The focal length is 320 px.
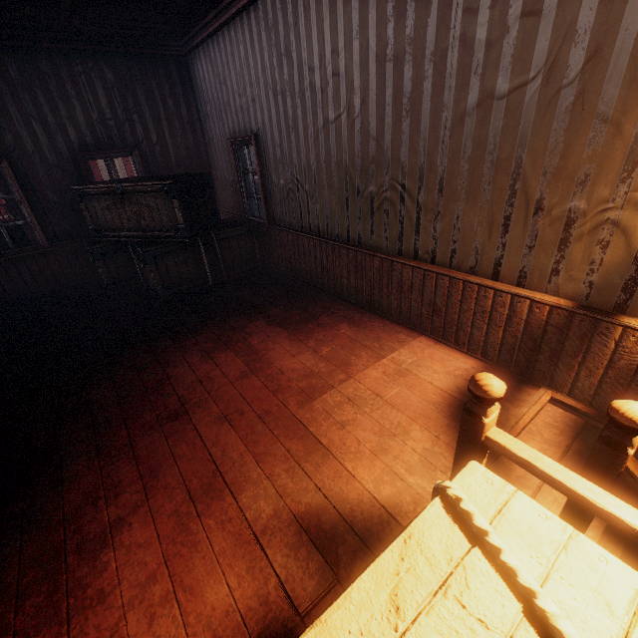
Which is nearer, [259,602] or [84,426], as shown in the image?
[259,602]

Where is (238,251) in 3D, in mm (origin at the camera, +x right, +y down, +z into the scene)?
(-1484, -1244, 5898)

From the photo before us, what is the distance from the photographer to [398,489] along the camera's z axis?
2191 mm

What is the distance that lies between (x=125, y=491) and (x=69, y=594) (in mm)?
607

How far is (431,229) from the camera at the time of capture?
10.8 feet

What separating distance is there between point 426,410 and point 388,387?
42 centimetres

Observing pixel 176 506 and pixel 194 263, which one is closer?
pixel 176 506

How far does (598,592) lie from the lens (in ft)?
3.12

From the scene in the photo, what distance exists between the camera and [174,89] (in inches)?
249

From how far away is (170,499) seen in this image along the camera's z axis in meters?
2.26

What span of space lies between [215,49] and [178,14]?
64 centimetres

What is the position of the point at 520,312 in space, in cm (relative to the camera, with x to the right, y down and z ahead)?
(178, -6, 281)

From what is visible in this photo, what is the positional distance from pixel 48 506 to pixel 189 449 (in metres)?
0.98

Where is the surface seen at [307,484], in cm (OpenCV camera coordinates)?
(-8, 118, 228)

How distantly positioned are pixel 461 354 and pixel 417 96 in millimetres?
2547

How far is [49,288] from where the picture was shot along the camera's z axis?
618cm

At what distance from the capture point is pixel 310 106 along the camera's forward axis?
158 inches

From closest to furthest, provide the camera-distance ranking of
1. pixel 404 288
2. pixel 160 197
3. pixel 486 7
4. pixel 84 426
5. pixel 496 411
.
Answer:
pixel 496 411 → pixel 486 7 → pixel 84 426 → pixel 404 288 → pixel 160 197

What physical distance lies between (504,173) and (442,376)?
1852 mm

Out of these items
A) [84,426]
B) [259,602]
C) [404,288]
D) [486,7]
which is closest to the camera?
[259,602]

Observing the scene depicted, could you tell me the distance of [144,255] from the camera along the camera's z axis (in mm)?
4949

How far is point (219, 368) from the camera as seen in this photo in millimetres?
3572

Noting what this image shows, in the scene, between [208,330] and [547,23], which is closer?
[547,23]
